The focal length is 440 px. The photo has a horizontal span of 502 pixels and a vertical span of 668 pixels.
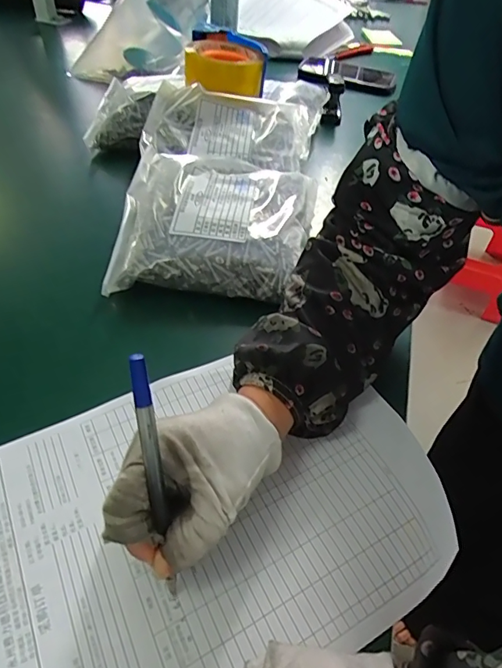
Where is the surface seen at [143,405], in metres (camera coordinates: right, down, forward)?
(-0.048, 0.032, 0.197)

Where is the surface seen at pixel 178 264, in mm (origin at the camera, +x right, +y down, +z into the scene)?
(-62, -59, 375)

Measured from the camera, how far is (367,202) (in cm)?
30.0

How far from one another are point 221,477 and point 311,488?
0.281 ft

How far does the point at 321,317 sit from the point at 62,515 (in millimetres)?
203

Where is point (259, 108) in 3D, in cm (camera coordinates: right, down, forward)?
(1.0, -27.2, 52.9)

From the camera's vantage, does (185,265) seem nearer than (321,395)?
No

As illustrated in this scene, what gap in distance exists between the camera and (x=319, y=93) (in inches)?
25.74

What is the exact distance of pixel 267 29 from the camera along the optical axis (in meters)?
0.861

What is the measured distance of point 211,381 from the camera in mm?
336

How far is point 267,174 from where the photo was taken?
0.459m

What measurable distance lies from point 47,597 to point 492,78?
1.156ft

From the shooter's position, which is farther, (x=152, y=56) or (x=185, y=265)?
(x=152, y=56)

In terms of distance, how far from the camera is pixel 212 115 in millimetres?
511

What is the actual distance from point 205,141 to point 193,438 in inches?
14.94

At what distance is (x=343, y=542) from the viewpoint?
263 millimetres

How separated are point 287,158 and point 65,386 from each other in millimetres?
417

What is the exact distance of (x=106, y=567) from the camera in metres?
0.250

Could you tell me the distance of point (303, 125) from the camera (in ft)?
1.842

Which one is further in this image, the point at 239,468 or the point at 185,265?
the point at 185,265

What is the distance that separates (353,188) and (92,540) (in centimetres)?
28.2

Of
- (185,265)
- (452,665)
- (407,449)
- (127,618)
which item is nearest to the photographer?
(452,665)

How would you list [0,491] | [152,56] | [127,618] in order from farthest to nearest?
1. [152,56]
2. [0,491]
3. [127,618]
